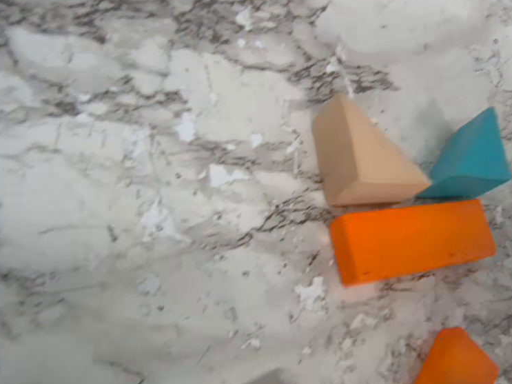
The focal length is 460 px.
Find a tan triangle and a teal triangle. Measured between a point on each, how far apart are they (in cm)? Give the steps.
Tan triangle: at (371, 174), depth ≈ 19.5 cm
Teal triangle: at (472, 168), depth ≈ 22.5 cm
Offset across the image ≈ 5.4 cm
Depth offset = 22.5 - 19.5 = 3.0 cm
Straight-line distance = √(offset across the image² + depth offset²) = √(5.4² + 3.0²) = 6.2 cm
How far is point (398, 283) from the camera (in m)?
0.222
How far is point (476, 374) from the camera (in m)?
0.208
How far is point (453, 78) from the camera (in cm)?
28.5
